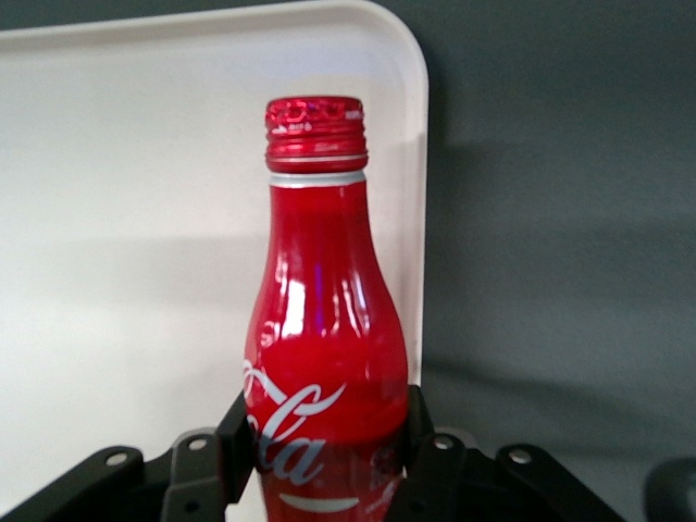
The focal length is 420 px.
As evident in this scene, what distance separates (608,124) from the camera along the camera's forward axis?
0.160 m

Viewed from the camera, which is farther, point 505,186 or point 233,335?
point 233,335

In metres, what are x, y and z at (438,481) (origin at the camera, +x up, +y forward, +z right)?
(-0.045, 0.085, 0.018)

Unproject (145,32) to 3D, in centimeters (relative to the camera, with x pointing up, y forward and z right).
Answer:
(10.2, 18.4, -9.2)

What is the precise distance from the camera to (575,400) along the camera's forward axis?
0.570 ft

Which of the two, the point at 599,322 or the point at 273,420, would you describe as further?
the point at 599,322

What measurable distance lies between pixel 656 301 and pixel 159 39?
0.238 meters

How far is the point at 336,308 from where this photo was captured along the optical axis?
0.113m

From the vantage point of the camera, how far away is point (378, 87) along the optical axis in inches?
6.80

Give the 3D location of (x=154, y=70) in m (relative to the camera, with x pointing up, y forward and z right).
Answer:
(0.088, 0.190, -0.091)

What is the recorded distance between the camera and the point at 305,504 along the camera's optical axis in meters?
0.122

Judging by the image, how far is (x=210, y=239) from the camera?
195 mm

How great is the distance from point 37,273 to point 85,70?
0.106m

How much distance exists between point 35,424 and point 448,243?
242 mm

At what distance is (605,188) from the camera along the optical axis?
163 mm

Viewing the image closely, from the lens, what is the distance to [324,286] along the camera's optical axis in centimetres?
11.3

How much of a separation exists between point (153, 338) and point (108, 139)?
9.9 cm

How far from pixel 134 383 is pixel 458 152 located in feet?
0.633

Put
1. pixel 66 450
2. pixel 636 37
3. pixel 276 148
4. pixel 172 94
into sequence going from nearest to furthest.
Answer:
1. pixel 276 148
2. pixel 636 37
3. pixel 172 94
4. pixel 66 450

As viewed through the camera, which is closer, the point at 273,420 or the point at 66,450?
the point at 273,420

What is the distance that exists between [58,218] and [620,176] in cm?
25.8

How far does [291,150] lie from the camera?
10.9cm

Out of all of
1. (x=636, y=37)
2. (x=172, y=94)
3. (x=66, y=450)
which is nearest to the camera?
(x=636, y=37)
